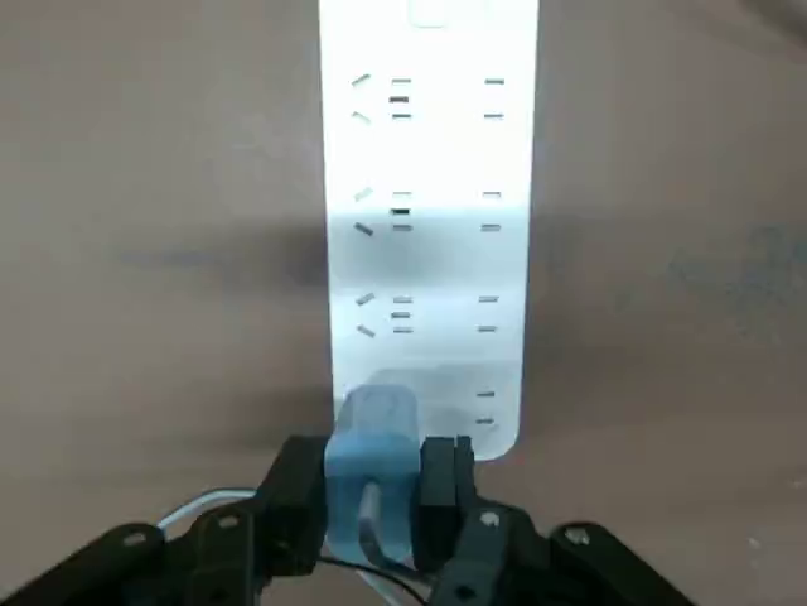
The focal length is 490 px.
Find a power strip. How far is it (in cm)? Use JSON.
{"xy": [430, 226], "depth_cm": 19.3}
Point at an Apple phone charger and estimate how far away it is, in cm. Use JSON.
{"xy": [373, 427], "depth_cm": 13.1}
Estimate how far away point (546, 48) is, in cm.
19.6
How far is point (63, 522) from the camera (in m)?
0.235
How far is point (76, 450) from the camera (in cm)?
22.7
